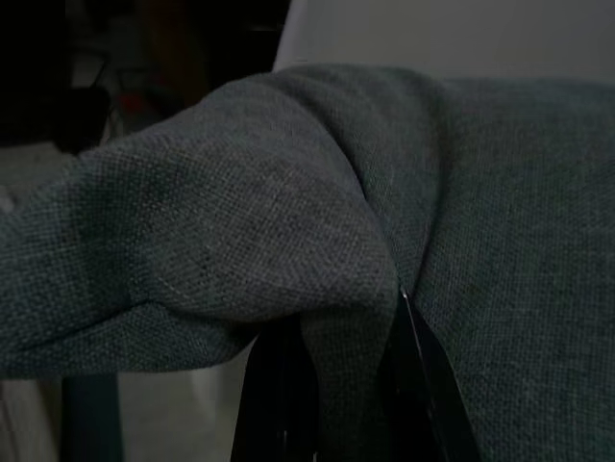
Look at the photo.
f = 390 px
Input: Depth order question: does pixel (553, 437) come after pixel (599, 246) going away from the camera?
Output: No.
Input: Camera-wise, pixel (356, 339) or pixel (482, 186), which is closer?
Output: Pixel (356, 339).
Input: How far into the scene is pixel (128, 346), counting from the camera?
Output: 3 inches.
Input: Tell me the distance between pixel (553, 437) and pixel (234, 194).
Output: 3 inches.
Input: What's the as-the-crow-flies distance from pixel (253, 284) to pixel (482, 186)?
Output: 3 inches.
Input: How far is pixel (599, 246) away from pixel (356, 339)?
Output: 3 inches.
